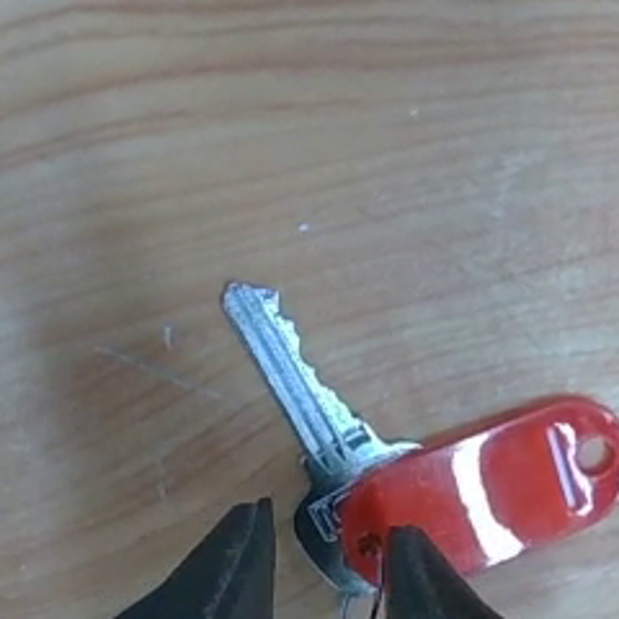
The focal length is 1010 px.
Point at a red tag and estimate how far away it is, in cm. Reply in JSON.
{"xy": [514, 481], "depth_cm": 16.0}
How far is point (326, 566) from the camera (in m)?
0.161
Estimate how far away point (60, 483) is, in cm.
15.3
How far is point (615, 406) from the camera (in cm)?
16.3
